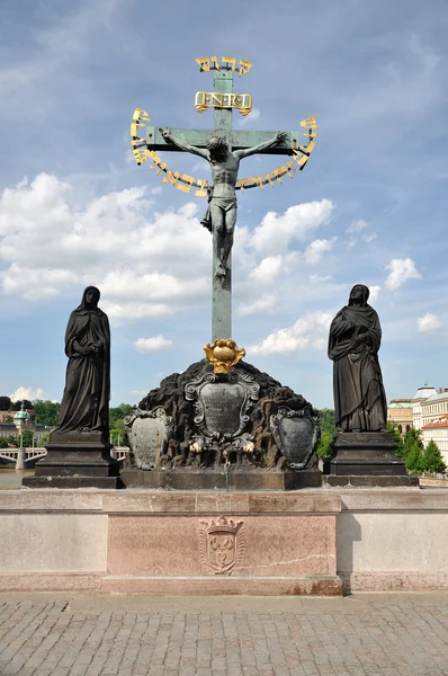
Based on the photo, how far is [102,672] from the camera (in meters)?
5.19

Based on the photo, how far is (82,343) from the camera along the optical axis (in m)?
9.20

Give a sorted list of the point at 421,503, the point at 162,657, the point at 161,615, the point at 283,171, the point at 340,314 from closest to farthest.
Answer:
the point at 162,657 < the point at 161,615 < the point at 421,503 < the point at 340,314 < the point at 283,171

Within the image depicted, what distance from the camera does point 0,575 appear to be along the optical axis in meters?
7.77

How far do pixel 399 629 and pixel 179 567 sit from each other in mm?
2634

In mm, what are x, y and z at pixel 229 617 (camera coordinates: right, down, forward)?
(54, 2970, 6613)

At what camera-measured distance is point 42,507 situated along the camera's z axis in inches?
315

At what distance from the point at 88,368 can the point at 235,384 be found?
217 cm

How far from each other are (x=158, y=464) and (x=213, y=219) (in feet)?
14.3

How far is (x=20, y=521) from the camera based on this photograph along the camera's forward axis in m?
7.98

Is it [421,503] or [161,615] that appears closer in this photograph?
[161,615]

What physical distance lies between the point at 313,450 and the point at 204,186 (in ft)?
17.1

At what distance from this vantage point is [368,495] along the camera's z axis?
8195mm

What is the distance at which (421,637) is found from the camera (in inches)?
240

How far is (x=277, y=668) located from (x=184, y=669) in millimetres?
795

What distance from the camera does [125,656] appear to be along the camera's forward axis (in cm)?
554

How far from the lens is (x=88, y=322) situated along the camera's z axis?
9.27m

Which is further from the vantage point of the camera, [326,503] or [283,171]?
[283,171]

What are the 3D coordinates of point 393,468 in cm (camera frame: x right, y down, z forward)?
(243, 186, 892)

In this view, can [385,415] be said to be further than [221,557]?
Yes

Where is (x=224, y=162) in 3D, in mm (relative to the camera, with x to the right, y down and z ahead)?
(10, -3060, 10891)

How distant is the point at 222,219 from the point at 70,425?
430 centimetres

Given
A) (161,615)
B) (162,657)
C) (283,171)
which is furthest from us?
(283,171)
